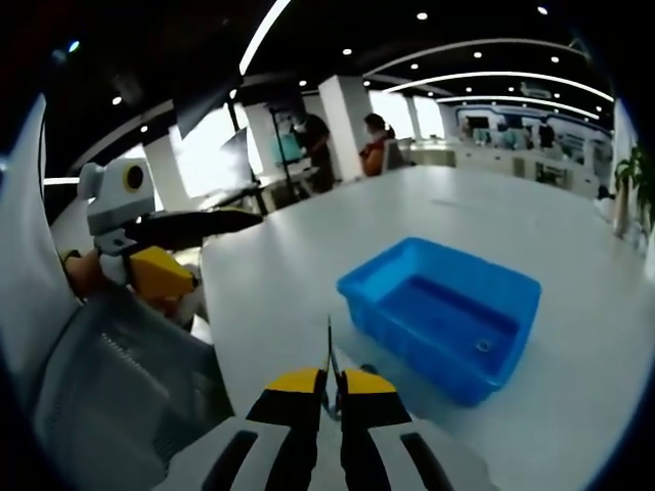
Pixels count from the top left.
Distance of pixel x=318, y=88 from the lens?
=> roughly 329 centimeters
Looking at this photo, what's the depth of pixel x=206, y=185?
=> roughly 336 centimeters
Guess how far pixel x=454, y=278 is from the lens.
=> roughly 22 centimeters
Roughly how far is pixel x=454, y=278 from pixel x=423, y=154 in the actual scene?
=> roughly 328 centimeters
Quick one: depth of pixel x=423, y=154?
=> roughly 277 centimeters
How far does pixel x=501, y=155 lie from the point of view of this shot?
=> roughly 160 centimeters
